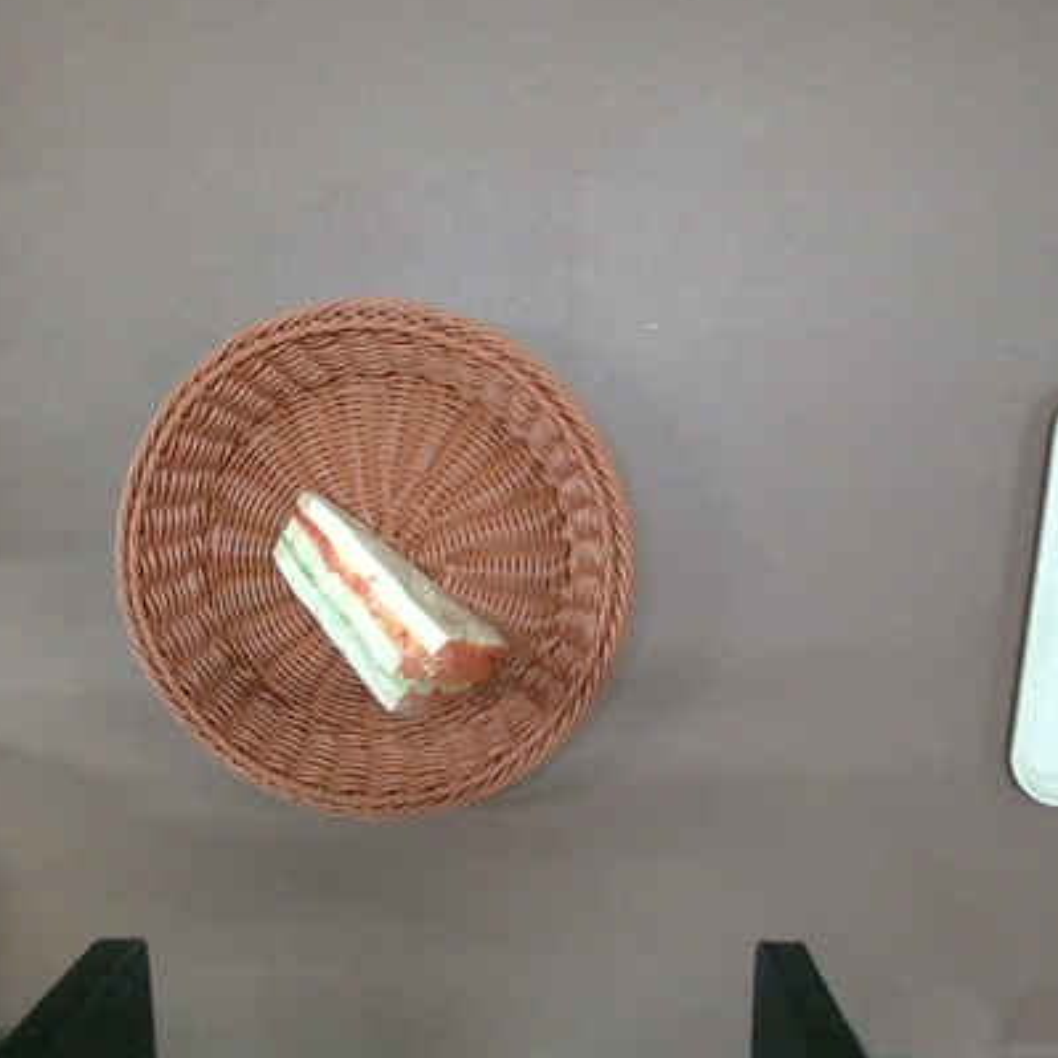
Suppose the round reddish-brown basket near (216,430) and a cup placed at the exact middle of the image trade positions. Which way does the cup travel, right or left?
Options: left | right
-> left
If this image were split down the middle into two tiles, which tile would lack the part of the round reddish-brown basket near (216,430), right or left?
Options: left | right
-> right
